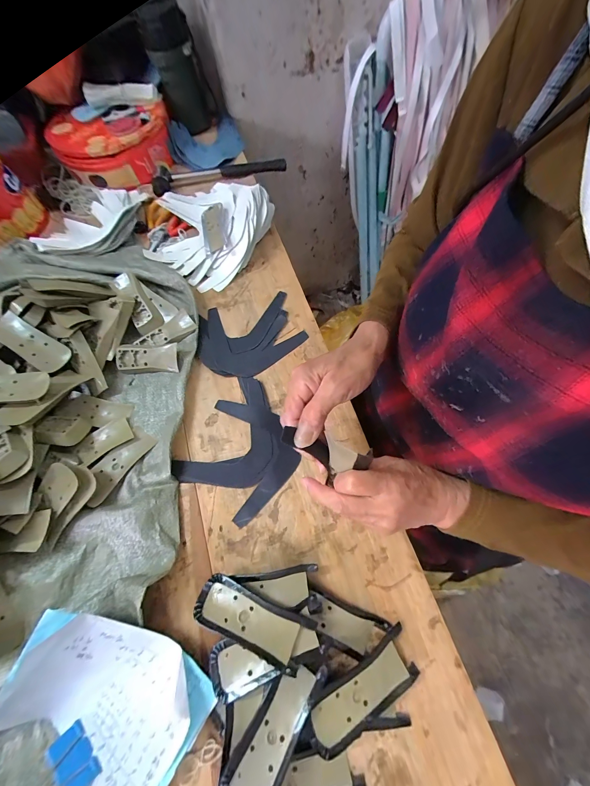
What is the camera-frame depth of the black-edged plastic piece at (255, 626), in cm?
28.4
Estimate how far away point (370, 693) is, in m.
0.266
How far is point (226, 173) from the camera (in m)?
0.575
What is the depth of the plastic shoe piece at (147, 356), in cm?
42.8
